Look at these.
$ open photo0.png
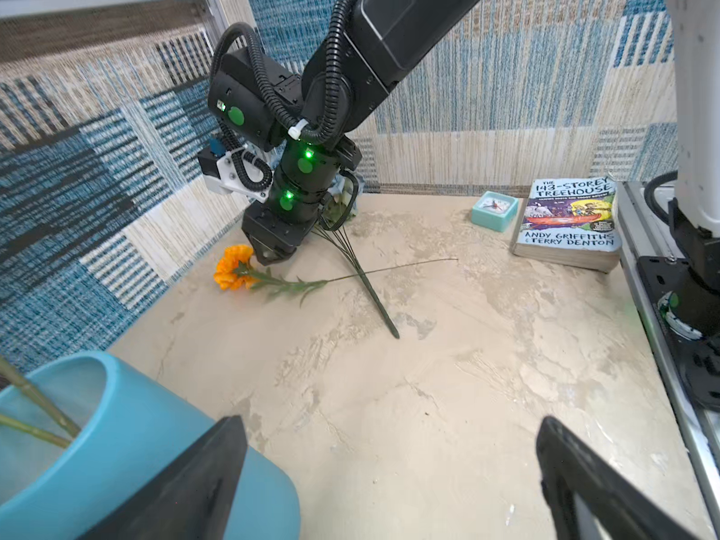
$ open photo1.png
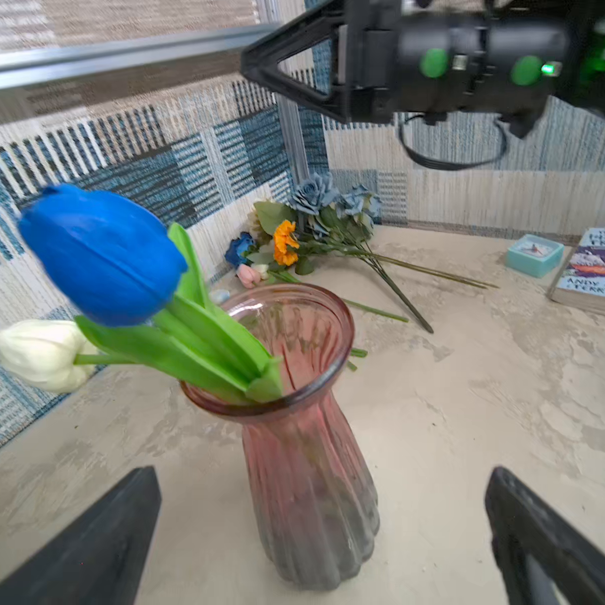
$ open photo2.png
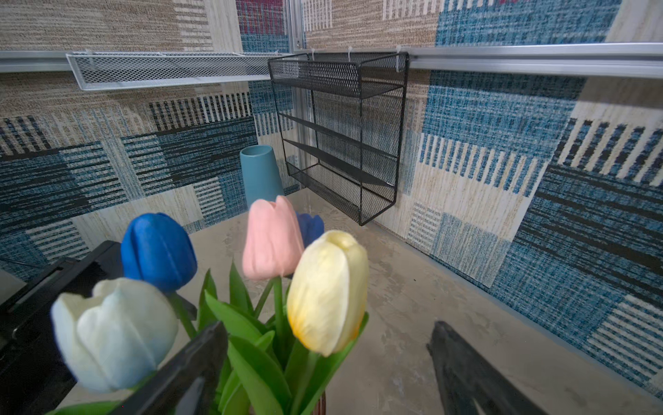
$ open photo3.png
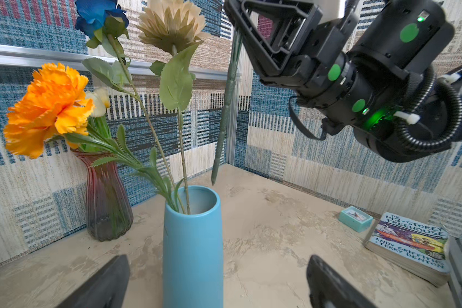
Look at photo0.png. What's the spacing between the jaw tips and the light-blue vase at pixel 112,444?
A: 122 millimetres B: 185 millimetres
A
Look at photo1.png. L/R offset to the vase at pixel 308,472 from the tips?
4 millimetres left.
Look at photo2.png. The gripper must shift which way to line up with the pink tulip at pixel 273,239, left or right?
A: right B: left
B
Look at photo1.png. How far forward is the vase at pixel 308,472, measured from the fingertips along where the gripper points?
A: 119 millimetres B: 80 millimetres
B
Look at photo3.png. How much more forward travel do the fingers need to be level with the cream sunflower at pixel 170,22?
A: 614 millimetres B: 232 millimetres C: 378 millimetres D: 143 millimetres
B
